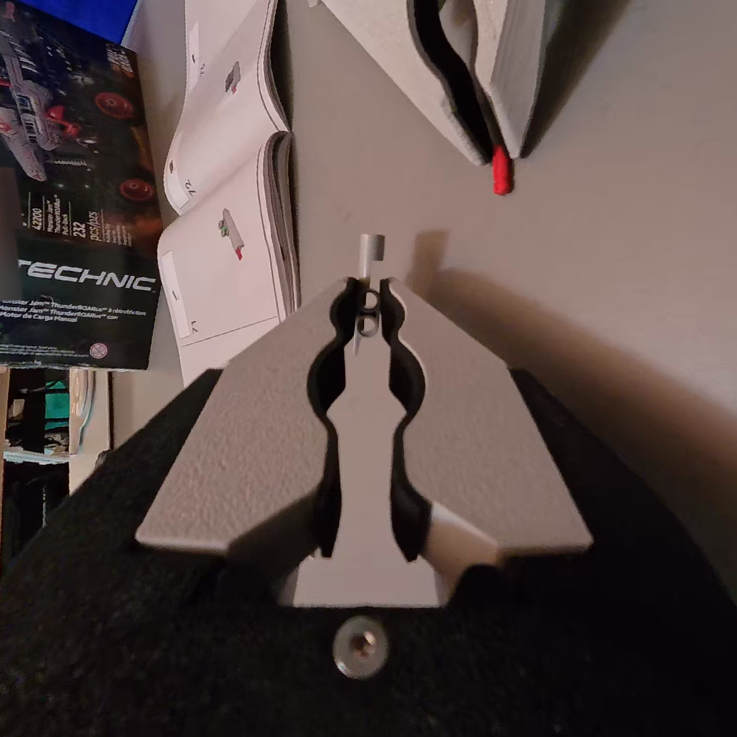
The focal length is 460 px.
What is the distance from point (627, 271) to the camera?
0.355 ft

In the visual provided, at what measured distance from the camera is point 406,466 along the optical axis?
0.253 feet

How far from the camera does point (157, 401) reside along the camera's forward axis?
0.344 meters

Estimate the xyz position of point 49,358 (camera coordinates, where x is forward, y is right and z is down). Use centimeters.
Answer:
(31.8, -22.1, -0.9)

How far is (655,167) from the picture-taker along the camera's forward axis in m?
0.104

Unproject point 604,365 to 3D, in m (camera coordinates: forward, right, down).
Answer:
(0.113, 0.058, -0.002)

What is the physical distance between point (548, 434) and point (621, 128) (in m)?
0.081

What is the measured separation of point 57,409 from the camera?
7.745ft

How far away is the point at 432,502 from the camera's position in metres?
0.071

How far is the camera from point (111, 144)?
35.6 cm

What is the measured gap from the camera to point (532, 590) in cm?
6.2

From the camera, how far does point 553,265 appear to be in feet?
0.399

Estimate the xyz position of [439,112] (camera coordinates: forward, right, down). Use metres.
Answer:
(0.119, 0.019, -0.070)

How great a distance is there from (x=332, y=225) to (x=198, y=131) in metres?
0.138

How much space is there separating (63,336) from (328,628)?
340 millimetres
